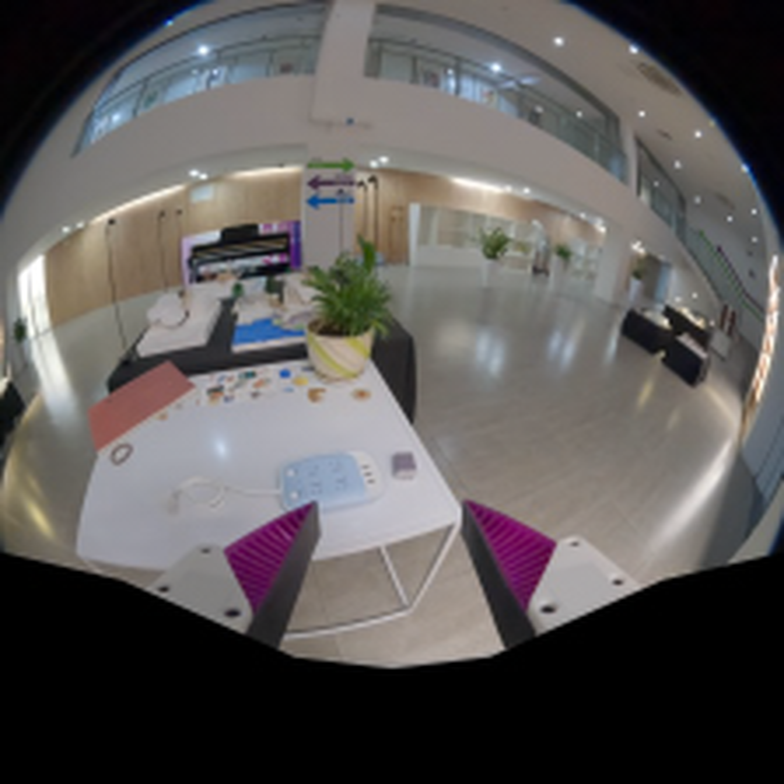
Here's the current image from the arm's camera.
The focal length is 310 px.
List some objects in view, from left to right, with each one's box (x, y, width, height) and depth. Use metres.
- blue folder: [231, 318, 73, 28], 1.068 m
- blue power strip: [280, 452, 102, 59], 0.512 m
- potted green plant: [304, 238, 88, 144], 0.696 m
- potted green plant: [476, 228, 35, 59], 4.773 m
- potted green plant: [553, 242, 21, 28], 5.378 m

